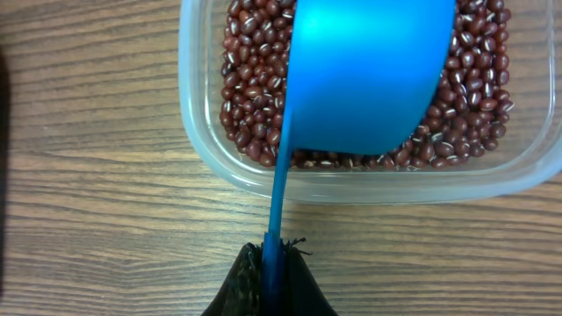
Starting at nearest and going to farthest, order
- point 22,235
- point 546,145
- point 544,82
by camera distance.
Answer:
point 546,145
point 544,82
point 22,235

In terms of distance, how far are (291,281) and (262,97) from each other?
86 mm

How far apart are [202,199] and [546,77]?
0.745 ft

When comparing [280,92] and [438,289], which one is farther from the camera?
[438,289]

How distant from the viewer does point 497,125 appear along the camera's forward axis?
131 mm

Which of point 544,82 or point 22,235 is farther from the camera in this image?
point 22,235

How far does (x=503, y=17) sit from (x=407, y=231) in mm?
122

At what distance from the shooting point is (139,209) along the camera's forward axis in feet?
0.62

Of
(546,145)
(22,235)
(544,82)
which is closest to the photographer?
(546,145)

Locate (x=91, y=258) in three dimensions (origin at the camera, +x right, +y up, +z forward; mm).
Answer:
(-126, -69, 190)

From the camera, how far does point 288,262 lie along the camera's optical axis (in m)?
0.08

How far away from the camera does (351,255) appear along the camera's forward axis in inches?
7.05

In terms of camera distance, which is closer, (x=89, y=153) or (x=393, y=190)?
(x=393, y=190)

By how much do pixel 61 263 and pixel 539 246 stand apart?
307 mm

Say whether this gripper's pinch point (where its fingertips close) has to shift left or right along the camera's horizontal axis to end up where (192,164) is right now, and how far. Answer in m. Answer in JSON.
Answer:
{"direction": "left", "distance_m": 0.056}

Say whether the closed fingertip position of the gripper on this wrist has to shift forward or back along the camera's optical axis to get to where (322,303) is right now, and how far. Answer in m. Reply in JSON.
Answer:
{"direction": "back", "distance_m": 0.036}

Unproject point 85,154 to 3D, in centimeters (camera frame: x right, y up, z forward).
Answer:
(-13.1, 0.2, 19.2)

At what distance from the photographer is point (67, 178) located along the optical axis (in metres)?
0.19

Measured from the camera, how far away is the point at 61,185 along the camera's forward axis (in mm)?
192

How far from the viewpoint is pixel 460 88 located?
0.446ft

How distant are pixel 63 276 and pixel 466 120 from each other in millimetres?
260

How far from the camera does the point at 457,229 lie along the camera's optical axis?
175 millimetres

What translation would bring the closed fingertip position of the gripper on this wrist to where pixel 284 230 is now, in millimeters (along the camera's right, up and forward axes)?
(4, -12, 87)

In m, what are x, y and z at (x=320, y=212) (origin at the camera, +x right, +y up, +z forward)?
(0.026, -0.036, 0.181)

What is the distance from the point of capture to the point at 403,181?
0.11 meters

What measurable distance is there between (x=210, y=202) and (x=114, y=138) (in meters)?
0.08

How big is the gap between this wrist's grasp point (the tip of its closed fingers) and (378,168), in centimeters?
7.0
